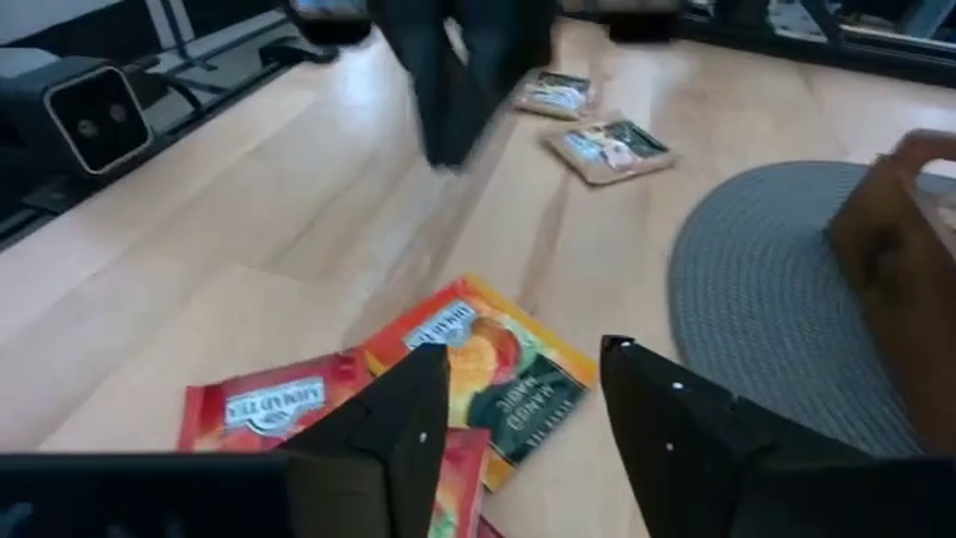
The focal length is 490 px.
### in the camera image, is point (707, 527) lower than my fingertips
yes

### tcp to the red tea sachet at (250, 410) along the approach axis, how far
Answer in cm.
3.9

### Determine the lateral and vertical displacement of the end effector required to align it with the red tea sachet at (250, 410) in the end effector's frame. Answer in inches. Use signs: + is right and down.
-3.4, 1.8

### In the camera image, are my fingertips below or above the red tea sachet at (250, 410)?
above

